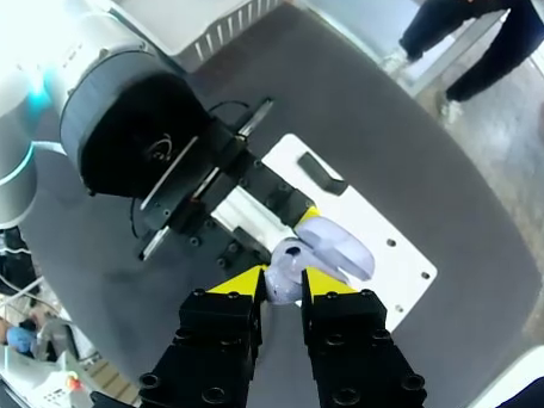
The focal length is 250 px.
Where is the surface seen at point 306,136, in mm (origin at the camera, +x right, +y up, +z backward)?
(44, 87, -317)

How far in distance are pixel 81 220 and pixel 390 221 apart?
1.502ft

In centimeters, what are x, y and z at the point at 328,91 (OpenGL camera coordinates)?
(7.7, 15.6, -31.9)

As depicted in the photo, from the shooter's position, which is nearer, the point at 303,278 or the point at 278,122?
the point at 303,278

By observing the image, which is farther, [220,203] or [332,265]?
[220,203]

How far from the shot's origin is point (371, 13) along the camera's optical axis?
3.354ft

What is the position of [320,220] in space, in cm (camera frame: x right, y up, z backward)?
(2.3, -0.8, -12.2)

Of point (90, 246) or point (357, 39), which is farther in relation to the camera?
point (357, 39)

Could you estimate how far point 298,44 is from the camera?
0.322 metres

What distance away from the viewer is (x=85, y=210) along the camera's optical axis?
31.5 centimetres

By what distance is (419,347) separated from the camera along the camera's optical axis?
30.3 cm

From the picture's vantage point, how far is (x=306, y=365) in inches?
12.04

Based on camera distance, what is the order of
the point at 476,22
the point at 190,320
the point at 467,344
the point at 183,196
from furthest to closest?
the point at 476,22, the point at 467,344, the point at 183,196, the point at 190,320

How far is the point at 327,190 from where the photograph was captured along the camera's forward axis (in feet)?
0.971

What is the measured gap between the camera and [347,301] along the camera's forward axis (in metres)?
0.085

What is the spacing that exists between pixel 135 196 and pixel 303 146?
0.228 meters

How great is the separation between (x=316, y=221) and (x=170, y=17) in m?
0.439

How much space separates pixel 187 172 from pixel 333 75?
28.0 cm

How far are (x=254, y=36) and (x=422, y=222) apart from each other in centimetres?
37.4

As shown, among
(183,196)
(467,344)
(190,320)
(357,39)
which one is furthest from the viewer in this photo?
(357,39)

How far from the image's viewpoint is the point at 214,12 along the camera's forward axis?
329 mm

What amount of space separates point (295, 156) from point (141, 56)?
0.794 ft

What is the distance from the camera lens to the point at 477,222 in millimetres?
309
